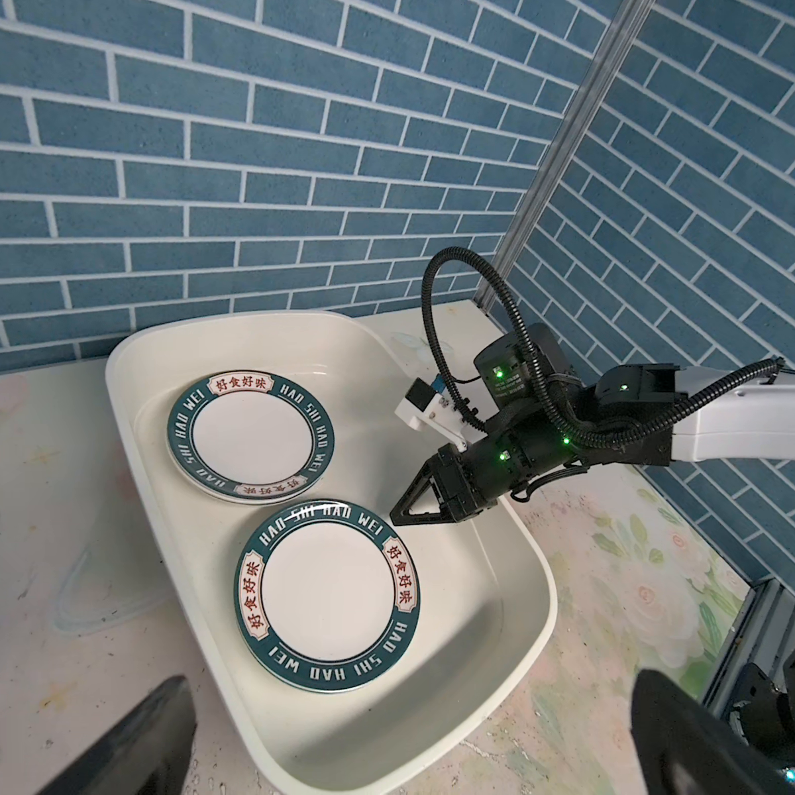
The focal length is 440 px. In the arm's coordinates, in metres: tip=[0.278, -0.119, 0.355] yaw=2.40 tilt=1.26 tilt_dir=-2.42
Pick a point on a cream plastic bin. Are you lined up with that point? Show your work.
Cream plastic bin: pixel (546, 591)
Going straight down, the gripper lands: below the image
Offset right in the image ≈ 0.243 m
Offset up in the image ≈ 0.179 m
Image right, in the arm's axes = (cos(yaw), sin(yaw)) = (cos(2.40), sin(2.40)) = (-0.737, 0.675)
Image up, in the arm's axes = (-sin(yaw), cos(yaw)) = (-0.675, -0.737)
Move = offset right × image right + offset up × image up = 0.243 × (-0.737, 0.675) + 0.179 × (-0.675, -0.737) = (-0.300, 0.032) m
Goal = tip + move = (0.278, -0.119) + (-0.300, 0.032) = (-0.022, -0.087) m
Length of the move = √((-0.300)² + 0.032²) = 0.302 m
Lined up (within 0.02 m)? 0.302 ≥ 0.02, so no
